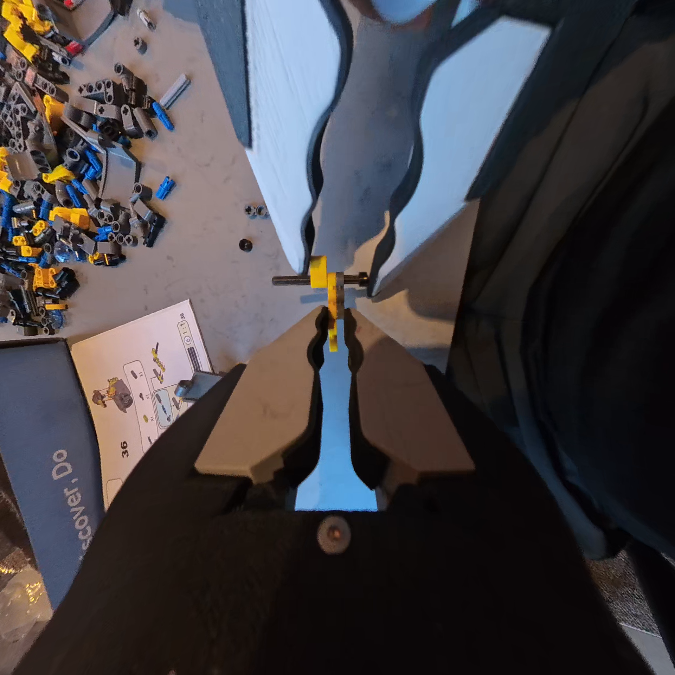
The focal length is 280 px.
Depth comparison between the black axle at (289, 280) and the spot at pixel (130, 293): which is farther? the spot at pixel (130, 293)
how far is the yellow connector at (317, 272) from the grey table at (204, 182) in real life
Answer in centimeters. roughly 11.4 centimeters
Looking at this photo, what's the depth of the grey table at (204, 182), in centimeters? roughly 18.3 centimeters
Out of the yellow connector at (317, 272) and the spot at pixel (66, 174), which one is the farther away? the spot at pixel (66, 174)
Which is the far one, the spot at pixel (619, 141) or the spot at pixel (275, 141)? the spot at pixel (619, 141)
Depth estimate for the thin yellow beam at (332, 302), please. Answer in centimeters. roughly 14.0 centimeters
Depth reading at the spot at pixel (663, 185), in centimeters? roughly 14.2 centimeters
